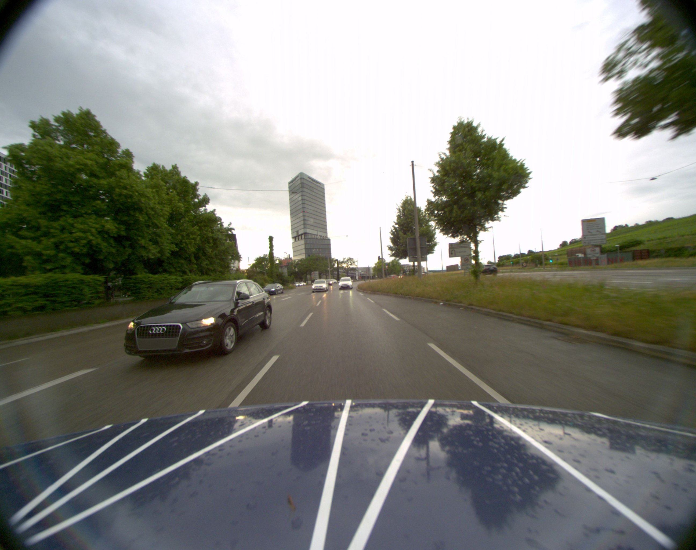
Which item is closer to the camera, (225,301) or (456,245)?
(225,301)

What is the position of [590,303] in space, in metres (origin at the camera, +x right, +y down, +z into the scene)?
(7.19, 0.77, 7.28)

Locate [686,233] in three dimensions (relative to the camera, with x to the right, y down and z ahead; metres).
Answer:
(75.50, -9.83, 54.69)

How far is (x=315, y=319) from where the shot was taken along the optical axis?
966cm

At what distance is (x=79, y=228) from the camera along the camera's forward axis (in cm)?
1265

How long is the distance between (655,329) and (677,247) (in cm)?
6907

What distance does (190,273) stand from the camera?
23.0m

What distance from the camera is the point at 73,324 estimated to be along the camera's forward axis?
10.7 meters

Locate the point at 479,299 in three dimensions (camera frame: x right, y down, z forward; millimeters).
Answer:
(5466, 888, 10246)

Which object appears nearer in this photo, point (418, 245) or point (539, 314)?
point (539, 314)

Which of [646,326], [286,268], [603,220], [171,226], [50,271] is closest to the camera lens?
[646,326]

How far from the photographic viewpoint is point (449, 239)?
1509cm

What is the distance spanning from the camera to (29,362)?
6.23 metres

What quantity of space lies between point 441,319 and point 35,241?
20.3 meters

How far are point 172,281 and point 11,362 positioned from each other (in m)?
12.8

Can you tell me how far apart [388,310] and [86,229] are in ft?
53.3

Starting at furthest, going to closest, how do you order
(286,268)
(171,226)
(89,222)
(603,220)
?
1. (286,268)
2. (603,220)
3. (171,226)
4. (89,222)

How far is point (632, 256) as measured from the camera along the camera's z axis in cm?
5017

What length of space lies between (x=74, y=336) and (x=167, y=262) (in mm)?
12609

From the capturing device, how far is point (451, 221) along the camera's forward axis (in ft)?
44.7

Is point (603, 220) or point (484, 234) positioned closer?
point (484, 234)

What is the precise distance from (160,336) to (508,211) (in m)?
14.8

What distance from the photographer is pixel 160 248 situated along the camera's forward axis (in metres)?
18.3
